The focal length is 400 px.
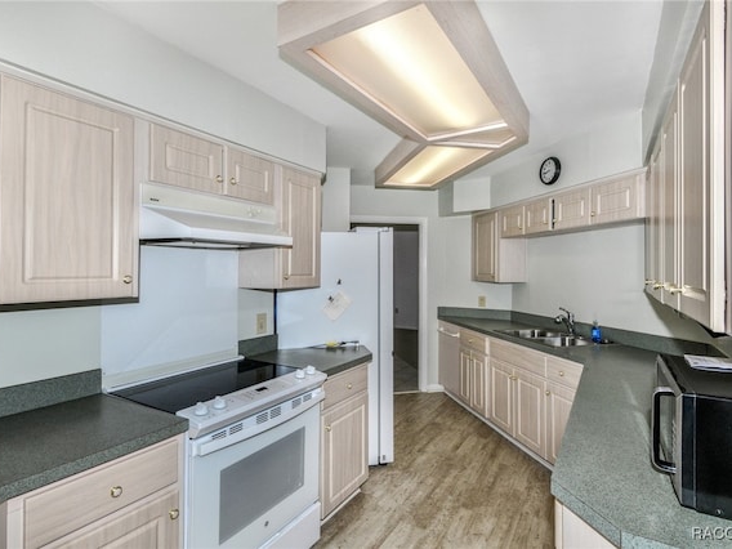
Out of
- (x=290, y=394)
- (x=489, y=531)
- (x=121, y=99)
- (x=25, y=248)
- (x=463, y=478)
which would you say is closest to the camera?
(x=25, y=248)

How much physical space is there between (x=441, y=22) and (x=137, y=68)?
4.00 feet

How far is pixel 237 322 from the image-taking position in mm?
2496

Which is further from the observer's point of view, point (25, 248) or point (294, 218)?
point (294, 218)

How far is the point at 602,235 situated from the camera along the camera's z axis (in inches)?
123

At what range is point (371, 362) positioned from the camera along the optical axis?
2.77 meters

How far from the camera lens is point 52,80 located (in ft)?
4.58

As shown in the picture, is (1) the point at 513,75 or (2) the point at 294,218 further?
(2) the point at 294,218

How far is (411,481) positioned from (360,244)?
1.67 m

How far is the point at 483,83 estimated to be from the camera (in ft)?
6.01

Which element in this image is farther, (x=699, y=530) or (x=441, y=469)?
(x=441, y=469)

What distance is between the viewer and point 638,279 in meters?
2.80

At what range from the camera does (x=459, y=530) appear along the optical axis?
7.29ft

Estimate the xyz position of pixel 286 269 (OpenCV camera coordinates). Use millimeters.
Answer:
(-474, -27, 2406)

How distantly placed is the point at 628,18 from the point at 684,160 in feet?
2.39

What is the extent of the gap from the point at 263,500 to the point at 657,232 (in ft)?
7.37

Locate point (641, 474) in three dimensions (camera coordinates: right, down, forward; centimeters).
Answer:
(73, 53, 104)

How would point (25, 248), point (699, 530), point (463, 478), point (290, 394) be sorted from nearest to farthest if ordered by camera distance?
point (699, 530) < point (25, 248) < point (290, 394) < point (463, 478)

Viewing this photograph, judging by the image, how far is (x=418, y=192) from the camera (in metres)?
4.53

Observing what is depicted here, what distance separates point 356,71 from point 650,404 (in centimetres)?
191

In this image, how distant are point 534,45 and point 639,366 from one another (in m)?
1.82

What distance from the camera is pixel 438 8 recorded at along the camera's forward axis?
4.30 ft

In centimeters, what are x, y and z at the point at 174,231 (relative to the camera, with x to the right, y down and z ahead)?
(-77, -17, 162)
